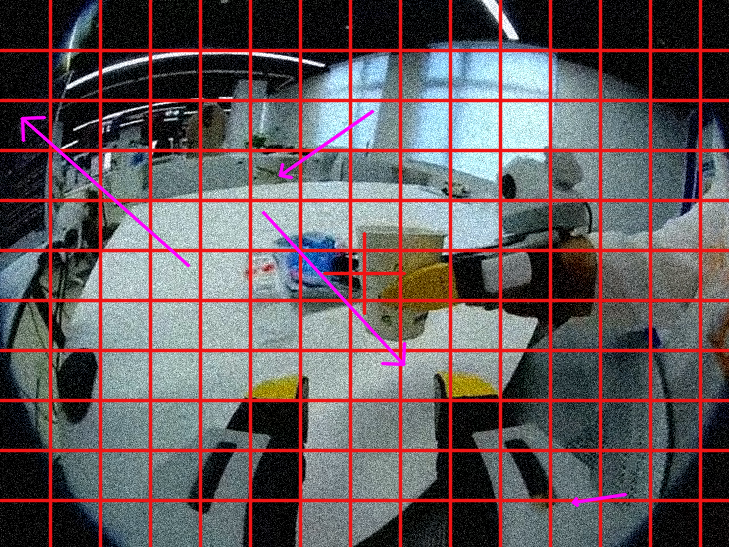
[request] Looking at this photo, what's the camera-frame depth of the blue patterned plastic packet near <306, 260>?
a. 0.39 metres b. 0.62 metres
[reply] a
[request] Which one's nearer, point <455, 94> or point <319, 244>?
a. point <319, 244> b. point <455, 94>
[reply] a
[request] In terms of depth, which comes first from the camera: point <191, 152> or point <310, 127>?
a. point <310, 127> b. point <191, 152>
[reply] b
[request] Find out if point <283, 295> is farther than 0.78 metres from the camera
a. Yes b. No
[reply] b
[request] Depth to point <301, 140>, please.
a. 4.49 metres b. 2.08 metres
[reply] a
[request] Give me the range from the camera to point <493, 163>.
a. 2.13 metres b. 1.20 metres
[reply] a
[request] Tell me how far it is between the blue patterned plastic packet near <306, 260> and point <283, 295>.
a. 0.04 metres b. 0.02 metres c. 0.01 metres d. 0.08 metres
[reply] d
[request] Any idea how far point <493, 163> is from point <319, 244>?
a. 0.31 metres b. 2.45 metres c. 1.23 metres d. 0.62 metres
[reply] b
